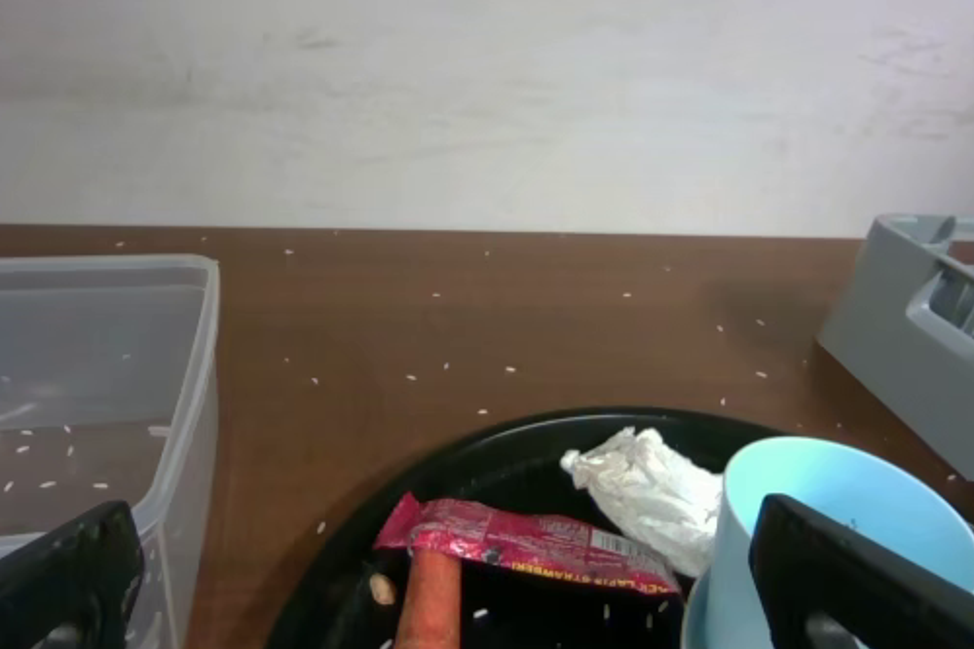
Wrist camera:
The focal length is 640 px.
[request] Excluding the object nearer the right edge of the view, which one remains, the light-blue cup or the red wrapper?
[reply] the red wrapper
[request] If the arm is centered on the light-blue cup and needs to be centered on the red wrapper, does it move right or left in the camera view?
[reply] left
